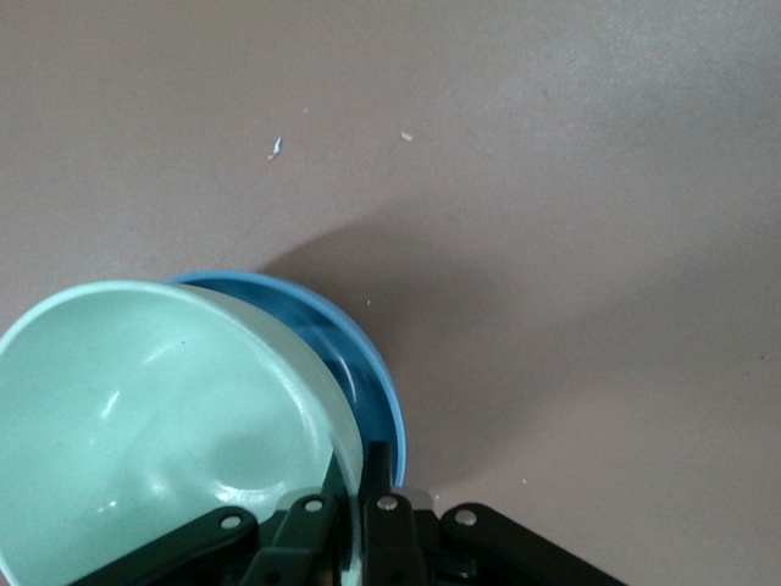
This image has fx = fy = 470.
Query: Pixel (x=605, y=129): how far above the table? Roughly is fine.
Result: 0 mm
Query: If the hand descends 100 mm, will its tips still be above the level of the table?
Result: nope
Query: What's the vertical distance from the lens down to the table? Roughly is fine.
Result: 208 mm
